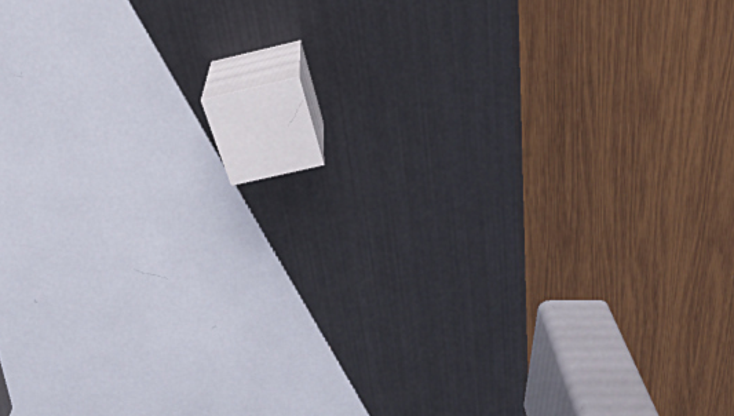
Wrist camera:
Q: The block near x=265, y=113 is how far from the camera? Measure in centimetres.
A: approx. 17.1cm
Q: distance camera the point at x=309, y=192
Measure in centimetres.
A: approx. 20.5cm
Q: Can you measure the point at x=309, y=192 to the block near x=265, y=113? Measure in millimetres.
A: approx. 38mm
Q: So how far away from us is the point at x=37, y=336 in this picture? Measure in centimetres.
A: approx. 22.3cm
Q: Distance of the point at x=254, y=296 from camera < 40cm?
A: yes
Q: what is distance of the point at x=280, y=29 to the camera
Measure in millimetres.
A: approx. 183mm
